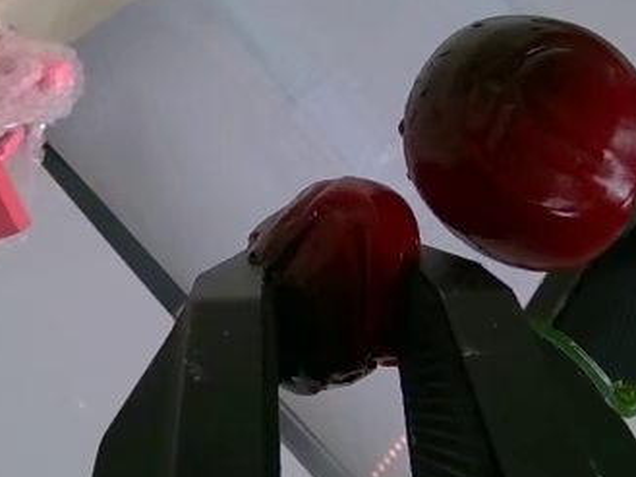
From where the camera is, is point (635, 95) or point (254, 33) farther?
point (254, 33)

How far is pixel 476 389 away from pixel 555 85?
0.122ft

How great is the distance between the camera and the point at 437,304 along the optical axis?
0.274 feet

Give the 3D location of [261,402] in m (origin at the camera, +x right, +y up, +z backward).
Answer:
(-0.005, -0.014, -0.066)

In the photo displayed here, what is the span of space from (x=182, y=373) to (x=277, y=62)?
47.4 centimetres

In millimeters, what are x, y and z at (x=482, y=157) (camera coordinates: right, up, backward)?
(18, 9, -86)

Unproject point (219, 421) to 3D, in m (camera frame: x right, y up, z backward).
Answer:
(-0.008, -0.016, -0.064)

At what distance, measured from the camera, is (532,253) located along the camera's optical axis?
0.295 feet

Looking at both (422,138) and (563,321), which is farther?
(563,321)

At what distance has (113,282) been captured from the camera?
0.667 m

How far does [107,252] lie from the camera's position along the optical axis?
26.33 inches

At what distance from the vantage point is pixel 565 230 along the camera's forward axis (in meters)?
0.087

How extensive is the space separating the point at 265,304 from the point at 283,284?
0.012 m

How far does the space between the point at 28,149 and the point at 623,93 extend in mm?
366

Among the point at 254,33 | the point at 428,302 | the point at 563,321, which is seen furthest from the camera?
the point at 254,33

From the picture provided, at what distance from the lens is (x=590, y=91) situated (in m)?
0.086

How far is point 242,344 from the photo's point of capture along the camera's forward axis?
73 millimetres

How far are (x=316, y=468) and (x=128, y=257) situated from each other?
26.0cm

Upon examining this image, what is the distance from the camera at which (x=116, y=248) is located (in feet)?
2.227

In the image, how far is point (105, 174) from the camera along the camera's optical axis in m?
0.717

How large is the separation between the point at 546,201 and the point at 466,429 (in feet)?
0.096

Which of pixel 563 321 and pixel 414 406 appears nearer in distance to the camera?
pixel 414 406

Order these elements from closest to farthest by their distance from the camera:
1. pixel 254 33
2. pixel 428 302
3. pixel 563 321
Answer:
pixel 428 302, pixel 563 321, pixel 254 33
